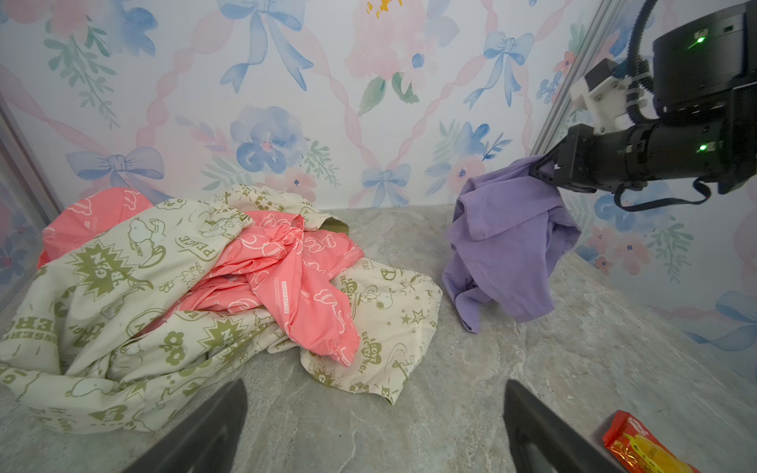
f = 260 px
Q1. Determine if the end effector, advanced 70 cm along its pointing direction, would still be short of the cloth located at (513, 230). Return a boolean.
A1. False

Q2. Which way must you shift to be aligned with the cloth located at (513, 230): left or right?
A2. Right.

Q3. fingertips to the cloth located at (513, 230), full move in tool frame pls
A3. 21.3 cm to the right, 7.3 cm down and 29.2 cm forward.

